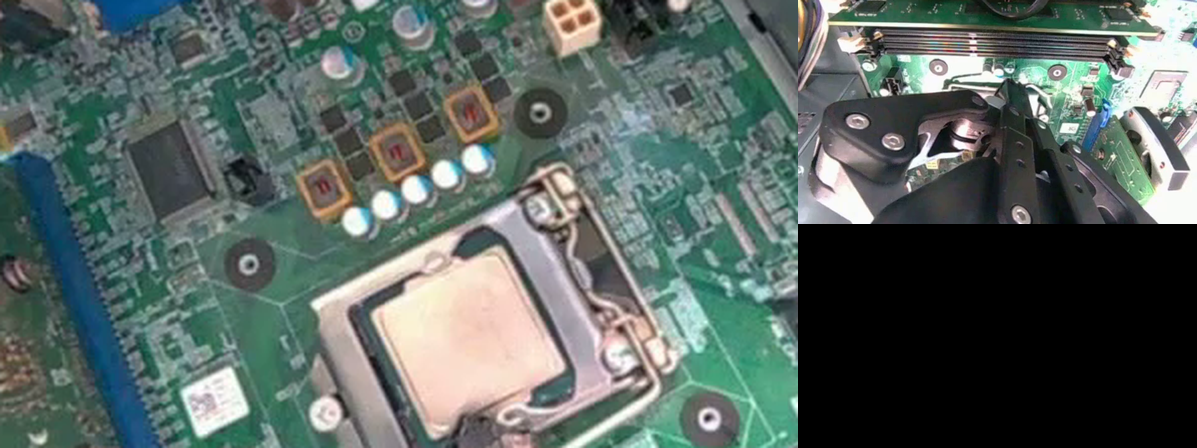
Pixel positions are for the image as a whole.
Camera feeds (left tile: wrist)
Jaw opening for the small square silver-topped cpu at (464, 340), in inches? 1.3
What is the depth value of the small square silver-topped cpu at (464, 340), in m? 0.172
